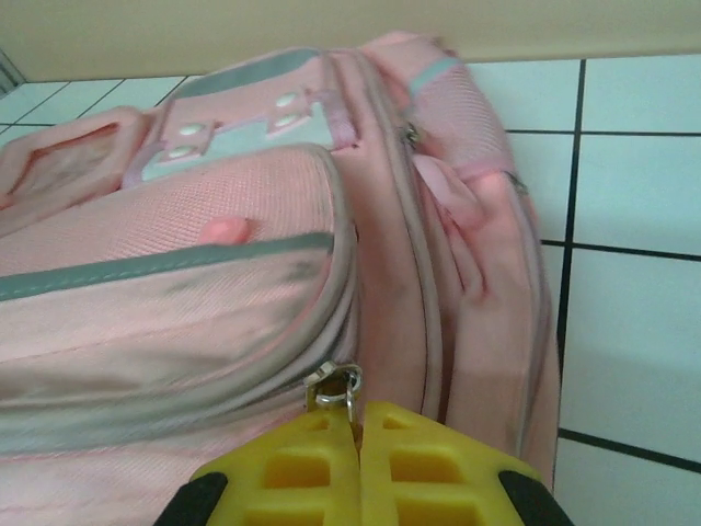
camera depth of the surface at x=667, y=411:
0.164m.
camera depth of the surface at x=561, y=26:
0.354m.
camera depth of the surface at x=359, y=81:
0.254m.
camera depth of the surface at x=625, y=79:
0.306m.
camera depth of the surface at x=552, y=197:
0.248m.
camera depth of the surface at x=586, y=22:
0.346m.
